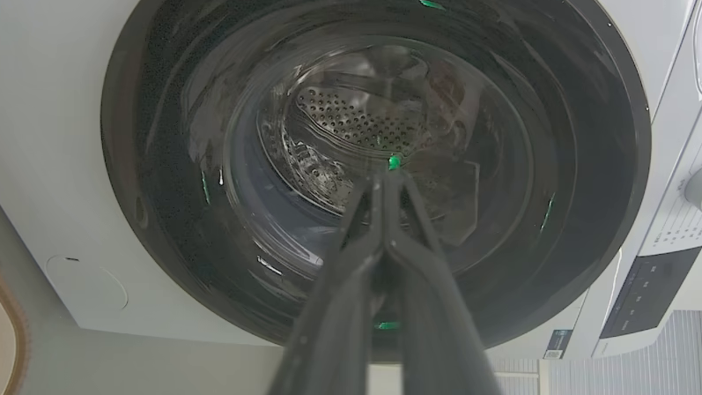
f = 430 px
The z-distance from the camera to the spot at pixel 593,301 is twenty-one inches.
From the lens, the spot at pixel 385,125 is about eighteen inches away.
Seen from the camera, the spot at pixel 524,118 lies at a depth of fourteen inches.
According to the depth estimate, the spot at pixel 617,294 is twenty-one inches from the camera.
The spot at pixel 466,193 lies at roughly eighteen inches from the camera.
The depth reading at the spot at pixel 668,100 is fourteen inches.
